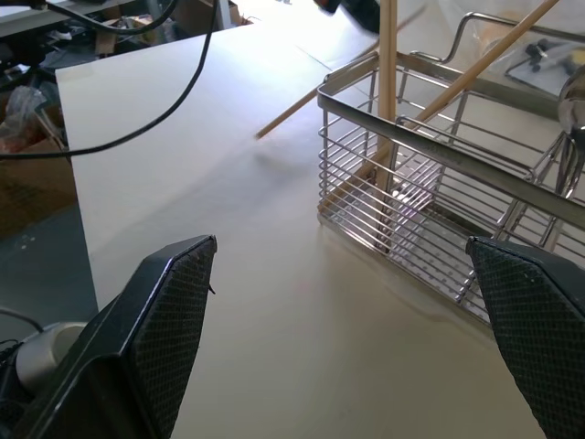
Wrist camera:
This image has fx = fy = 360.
I'm trying to tell which is farther from the camera, point 423,320 or point 139,418.
Answer: The more distant is point 423,320.
For this image, determine the depth of point 349,216. A rough figure will do.
Answer: 0.34 meters or so.
Please tell me the depth of point 167,280 as seen from the camera. A rough figure will do.
Answer: 0.07 meters from the camera.
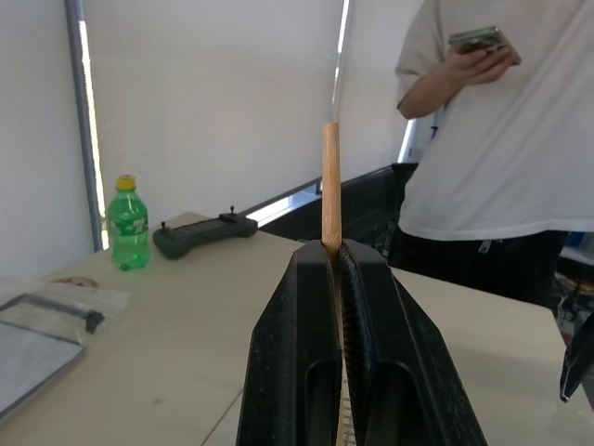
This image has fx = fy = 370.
I'm trying to tell which is farther from the camera, point 408,330 or point 161,403.
Answer: The more distant is point 161,403.
For this image, determine the depth of point 50,281. A rough figure will do.
Answer: 0.58 meters or so.
Please tell me the depth of point 514,58 as seen from the camera. A rough figure will do.
Answer: 0.66 meters from the camera.
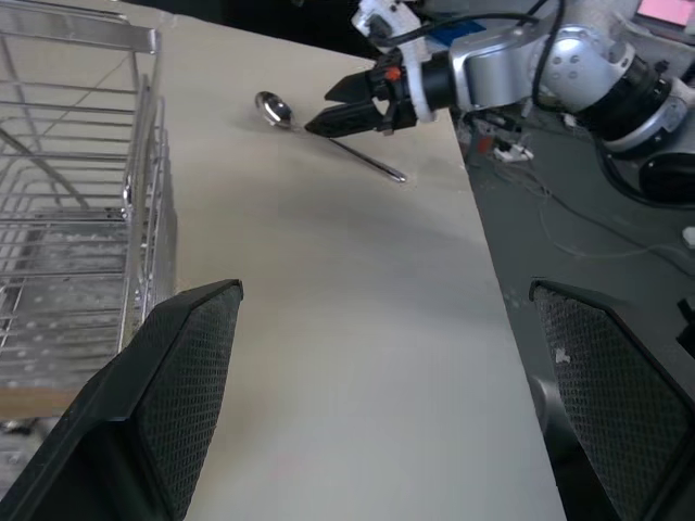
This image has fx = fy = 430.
I'm trying to tell which is farther from the camera, point 30,361 or point 670,483.
Answer: The more distant is point 30,361.
For this image, determine the depth of point 640,354. A rough figure will do.
Answer: 0.07 meters or so.
Please tell me the depth of point 430,240 as seen from the camera. A rough figure will do.
Answer: 0.37 meters from the camera.
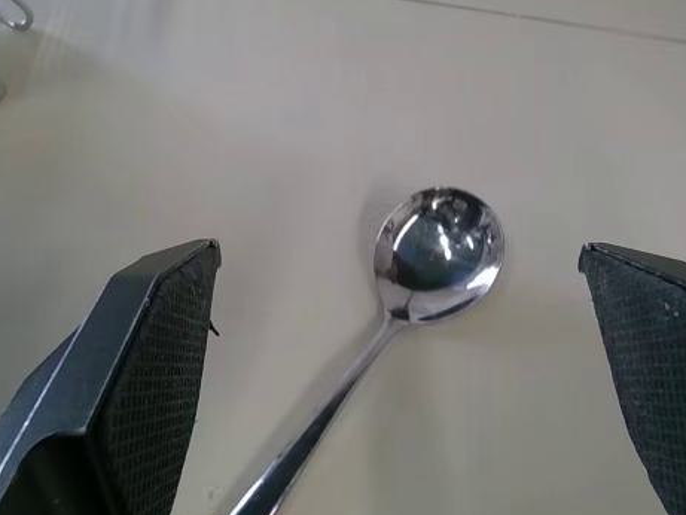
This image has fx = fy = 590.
I'm trying to tell which is farther from the camera, point 667,424 or point 298,413.
Answer: The more distant is point 298,413.
For this image, determine the depth of point 51,34. A rough figure will do.
Answer: 0.26 meters or so.
Please tell me the depth of point 268,481 as seen from the camera. A rough figure will do.
Answer: 0.17 meters from the camera.
